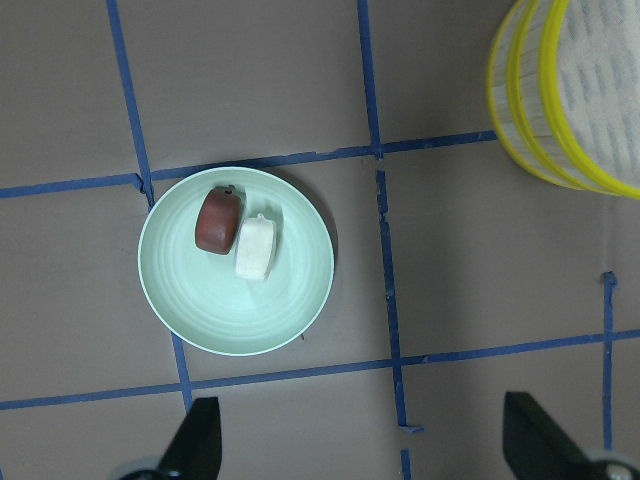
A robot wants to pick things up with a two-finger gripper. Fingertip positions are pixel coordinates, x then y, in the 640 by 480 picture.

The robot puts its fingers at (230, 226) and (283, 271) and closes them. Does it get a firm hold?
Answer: No

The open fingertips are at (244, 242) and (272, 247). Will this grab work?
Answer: No

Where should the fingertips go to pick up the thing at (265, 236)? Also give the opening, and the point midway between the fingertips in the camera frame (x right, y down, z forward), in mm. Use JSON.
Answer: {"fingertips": [[228, 244], [286, 253]], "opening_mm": 60, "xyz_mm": [-66, 7, 471]}

